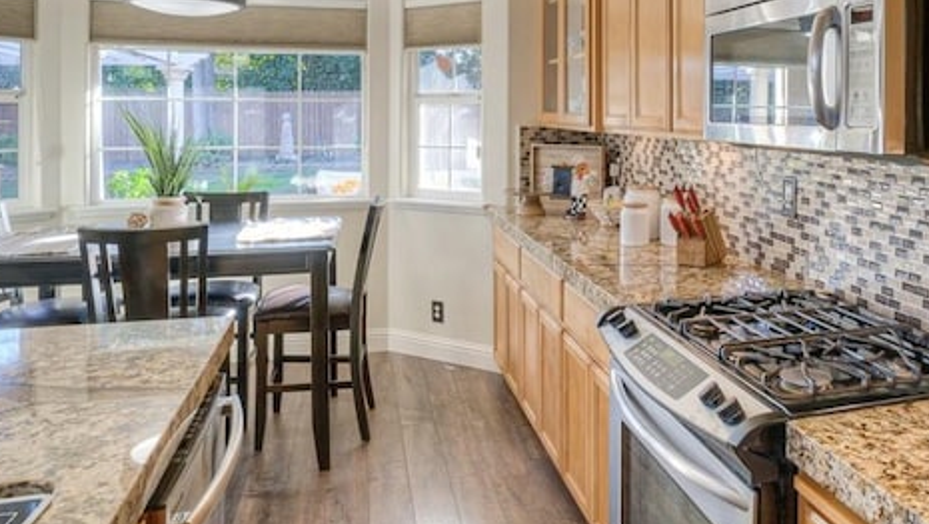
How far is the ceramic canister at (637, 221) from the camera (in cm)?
258.2
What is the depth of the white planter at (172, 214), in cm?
292.4
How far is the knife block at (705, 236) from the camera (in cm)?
229.7
